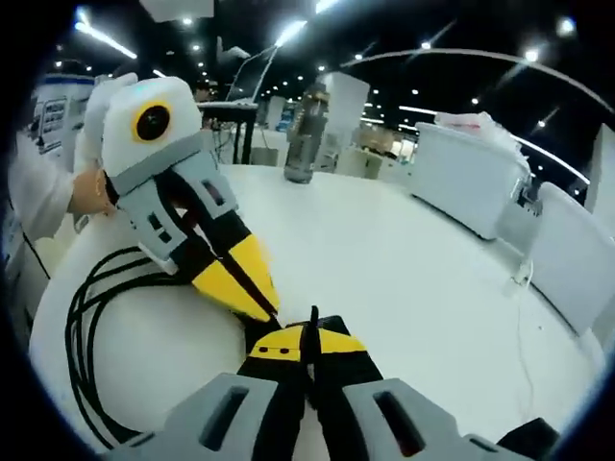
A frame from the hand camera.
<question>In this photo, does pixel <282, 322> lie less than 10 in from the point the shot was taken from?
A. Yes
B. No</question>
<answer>A.</answer>
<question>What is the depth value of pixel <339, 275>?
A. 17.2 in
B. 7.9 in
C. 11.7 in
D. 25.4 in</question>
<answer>B.</answer>
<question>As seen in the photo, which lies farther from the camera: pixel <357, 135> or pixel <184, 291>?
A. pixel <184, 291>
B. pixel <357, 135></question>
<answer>B.</answer>
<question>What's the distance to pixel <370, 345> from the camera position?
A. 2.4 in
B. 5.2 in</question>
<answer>B.</answer>
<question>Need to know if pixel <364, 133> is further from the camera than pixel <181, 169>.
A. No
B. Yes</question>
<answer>B.</answer>
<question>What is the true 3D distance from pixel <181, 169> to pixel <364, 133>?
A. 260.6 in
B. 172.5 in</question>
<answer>B.</answer>
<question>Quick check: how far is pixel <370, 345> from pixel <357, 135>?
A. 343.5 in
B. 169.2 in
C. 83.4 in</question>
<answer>B.</answer>
